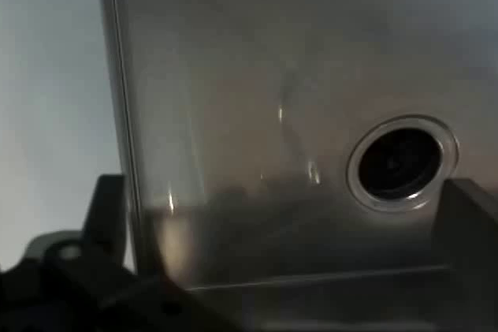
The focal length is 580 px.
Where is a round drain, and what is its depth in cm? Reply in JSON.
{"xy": [403, 161], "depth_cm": 62.0}
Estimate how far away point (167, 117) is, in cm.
57.1
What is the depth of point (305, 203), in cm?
62.5
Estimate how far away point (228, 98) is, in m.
0.565
